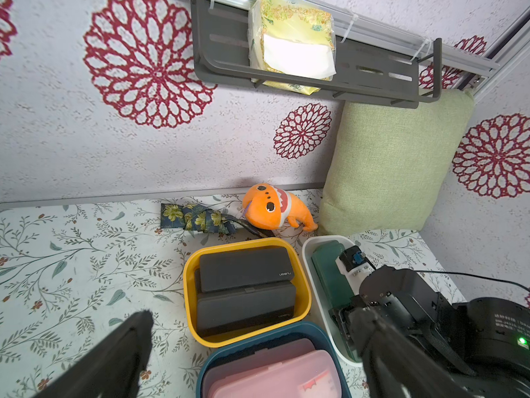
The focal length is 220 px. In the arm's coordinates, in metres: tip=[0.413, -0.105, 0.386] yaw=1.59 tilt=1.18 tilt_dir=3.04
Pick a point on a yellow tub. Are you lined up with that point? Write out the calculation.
Yellow tub: at (191, 292)
Spot straight below the gripper: (200, 373)
Error right in the picture ≈ -0.034 m
Error up in the picture ≈ 0.110 m
Picture right, in the arm's axes = (cos(yaw), sin(yaw)) = (cos(1.59), sin(1.59)) = (-0.019, 1.000)
Picture up, in the arm's axes = (-sin(yaw), cos(yaw)) = (-1.000, -0.019)
Move = error right · picture right + error up · picture up = -0.034 · (-0.019, 1.000) + 0.110 · (-1.000, -0.019) = (-0.109, -0.036) m
Goal = tip + move = (0.413, -0.105) + (-0.109, -0.036) = (0.304, -0.141) m
Distance to move = √((-0.109)² + (-0.036)²) = 0.115 m
Lined up (within 0.02 m)? 0.115 ≥ 0.02, so no
